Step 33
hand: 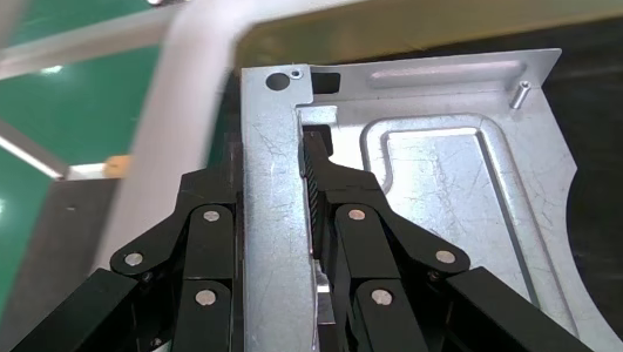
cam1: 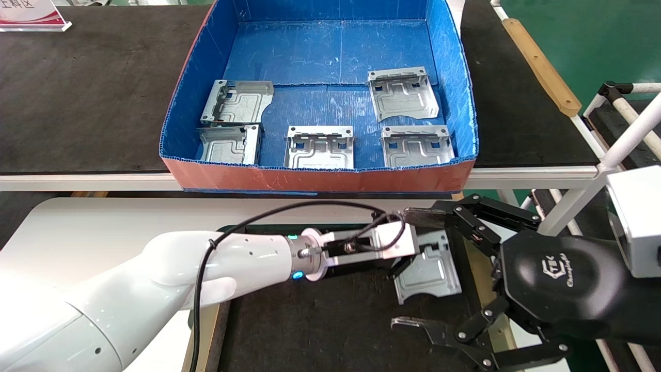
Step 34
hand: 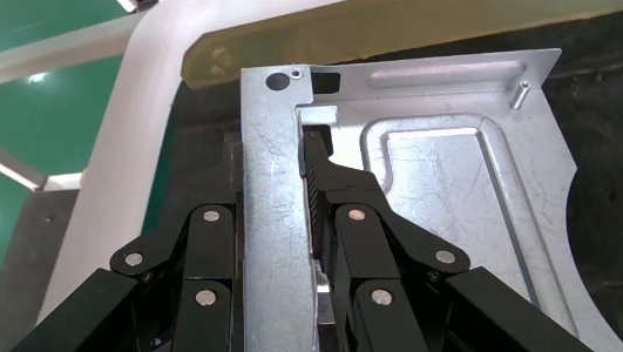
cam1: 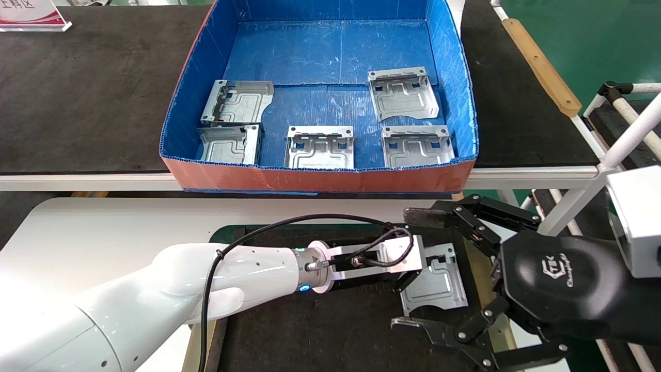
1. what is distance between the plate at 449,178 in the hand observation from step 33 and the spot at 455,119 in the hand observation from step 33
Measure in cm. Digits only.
2.8
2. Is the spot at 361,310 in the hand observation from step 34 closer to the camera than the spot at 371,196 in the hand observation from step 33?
yes
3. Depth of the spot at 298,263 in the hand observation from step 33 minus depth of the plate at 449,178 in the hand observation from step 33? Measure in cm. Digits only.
-5.9
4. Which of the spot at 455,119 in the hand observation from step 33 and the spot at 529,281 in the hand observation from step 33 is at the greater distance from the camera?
spot at 455,119 in the hand observation from step 33
